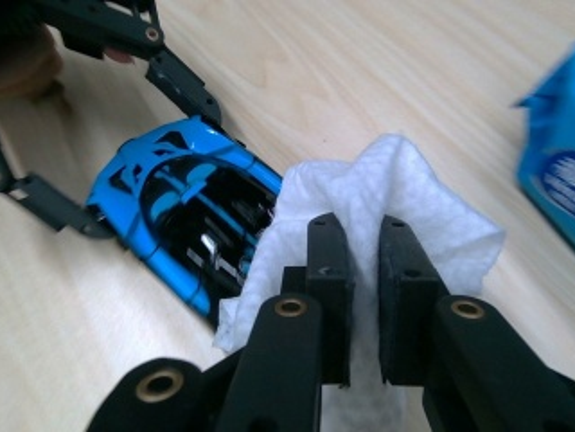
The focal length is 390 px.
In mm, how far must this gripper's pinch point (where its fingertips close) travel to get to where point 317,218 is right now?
22

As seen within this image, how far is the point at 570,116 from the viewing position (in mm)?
132

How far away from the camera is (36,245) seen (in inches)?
7.49

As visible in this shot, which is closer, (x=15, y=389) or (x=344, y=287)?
(x=344, y=287)

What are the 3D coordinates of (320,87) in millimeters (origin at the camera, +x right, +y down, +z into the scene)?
(19, -72, 218)

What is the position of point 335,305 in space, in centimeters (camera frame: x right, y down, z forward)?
(0.9, 1.7, 7.2)

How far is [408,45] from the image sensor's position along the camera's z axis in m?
0.23

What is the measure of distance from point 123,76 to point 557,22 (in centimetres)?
26.4

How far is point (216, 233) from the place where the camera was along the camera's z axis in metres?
0.15

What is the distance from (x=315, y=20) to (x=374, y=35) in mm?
40

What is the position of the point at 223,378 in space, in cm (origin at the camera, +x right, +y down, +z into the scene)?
(-1.0, 2.5, 6.2)

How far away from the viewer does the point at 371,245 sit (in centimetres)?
8.8

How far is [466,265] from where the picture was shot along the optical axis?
95 mm

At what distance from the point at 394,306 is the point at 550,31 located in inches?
9.37

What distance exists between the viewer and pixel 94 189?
0.585ft

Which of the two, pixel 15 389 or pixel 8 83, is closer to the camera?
pixel 15 389

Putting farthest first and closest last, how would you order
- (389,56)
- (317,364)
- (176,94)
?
(389,56)
(176,94)
(317,364)

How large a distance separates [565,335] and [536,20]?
0.19 meters

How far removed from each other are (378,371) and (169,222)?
0.10 m

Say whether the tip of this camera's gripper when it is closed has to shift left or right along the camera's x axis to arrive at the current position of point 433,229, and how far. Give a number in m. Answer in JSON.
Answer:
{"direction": "right", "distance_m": 0.020}

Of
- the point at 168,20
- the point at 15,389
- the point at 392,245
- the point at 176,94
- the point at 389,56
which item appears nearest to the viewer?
the point at 392,245

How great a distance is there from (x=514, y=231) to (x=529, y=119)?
0.05 metres

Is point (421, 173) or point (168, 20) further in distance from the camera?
point (168, 20)

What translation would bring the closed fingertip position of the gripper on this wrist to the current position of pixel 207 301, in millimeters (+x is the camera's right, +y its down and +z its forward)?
(-46, 25, 35)

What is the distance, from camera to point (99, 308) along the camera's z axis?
17.1 centimetres

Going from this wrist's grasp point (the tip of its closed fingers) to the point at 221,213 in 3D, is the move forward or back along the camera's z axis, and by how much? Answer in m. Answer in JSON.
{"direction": "forward", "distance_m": 0.046}

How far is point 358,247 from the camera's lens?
0.09 meters
